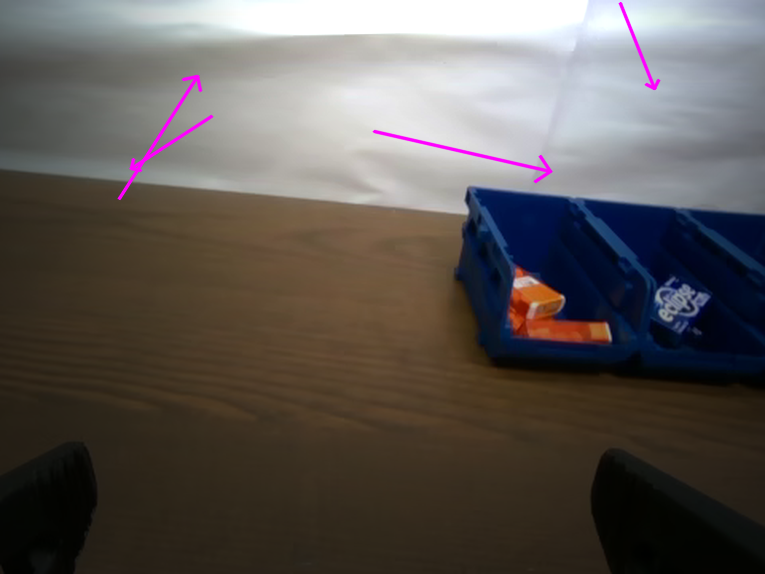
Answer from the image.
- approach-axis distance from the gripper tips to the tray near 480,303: 30 cm.
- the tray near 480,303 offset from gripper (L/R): Right by 10 cm.
